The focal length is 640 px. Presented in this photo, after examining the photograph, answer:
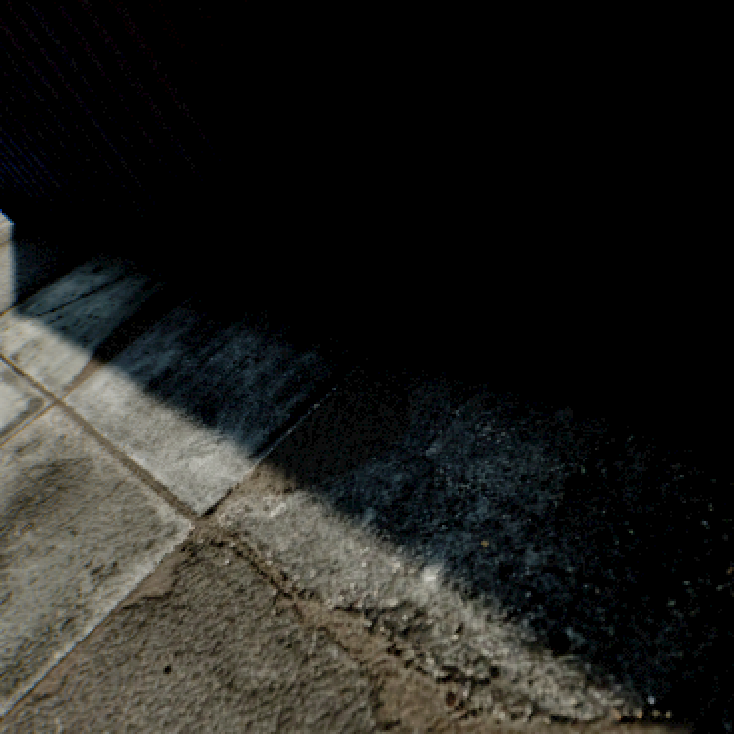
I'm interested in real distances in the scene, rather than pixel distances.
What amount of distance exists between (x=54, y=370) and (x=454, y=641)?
3.60 meters

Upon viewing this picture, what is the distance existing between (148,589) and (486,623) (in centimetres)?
141

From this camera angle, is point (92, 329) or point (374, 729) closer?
point (374, 729)

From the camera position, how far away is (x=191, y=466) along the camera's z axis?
2.99 meters

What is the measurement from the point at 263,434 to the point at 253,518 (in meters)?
0.49

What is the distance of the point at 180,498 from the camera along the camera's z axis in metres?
2.85

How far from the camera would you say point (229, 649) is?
2.10 metres

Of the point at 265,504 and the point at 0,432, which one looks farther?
the point at 0,432

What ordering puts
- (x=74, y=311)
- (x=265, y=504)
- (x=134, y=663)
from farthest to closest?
1. (x=74, y=311)
2. (x=265, y=504)
3. (x=134, y=663)

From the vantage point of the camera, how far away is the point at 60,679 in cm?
234

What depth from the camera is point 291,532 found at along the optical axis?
239 cm

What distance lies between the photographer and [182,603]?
2360mm

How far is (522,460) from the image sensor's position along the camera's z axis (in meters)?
2.15

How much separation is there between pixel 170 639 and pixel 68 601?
2.11 ft

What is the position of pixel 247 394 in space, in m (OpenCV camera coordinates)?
(-0.57, 0.16, 3.25)

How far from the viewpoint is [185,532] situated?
2.66 m

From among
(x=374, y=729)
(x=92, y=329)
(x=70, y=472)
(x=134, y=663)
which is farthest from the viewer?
(x=92, y=329)

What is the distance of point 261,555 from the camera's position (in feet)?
7.76

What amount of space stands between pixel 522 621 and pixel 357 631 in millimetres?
534

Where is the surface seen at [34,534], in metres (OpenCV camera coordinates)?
(-1.54, 0.81, 3.13)

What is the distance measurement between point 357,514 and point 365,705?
72cm

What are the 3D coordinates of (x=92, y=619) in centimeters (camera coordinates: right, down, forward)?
(-105, 99, 251)

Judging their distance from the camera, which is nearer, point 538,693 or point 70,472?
point 538,693
